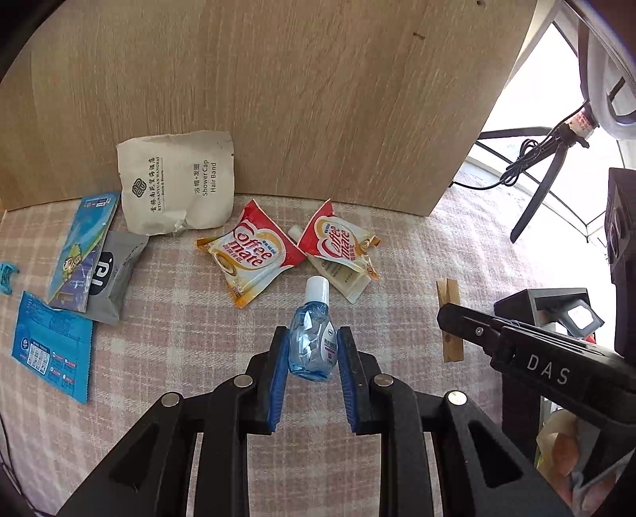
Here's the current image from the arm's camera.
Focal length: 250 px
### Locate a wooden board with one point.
(278, 99)

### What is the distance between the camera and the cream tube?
176 mm

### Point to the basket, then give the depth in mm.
No basket in view, so I can't say.

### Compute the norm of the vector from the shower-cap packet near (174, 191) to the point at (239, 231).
58 mm

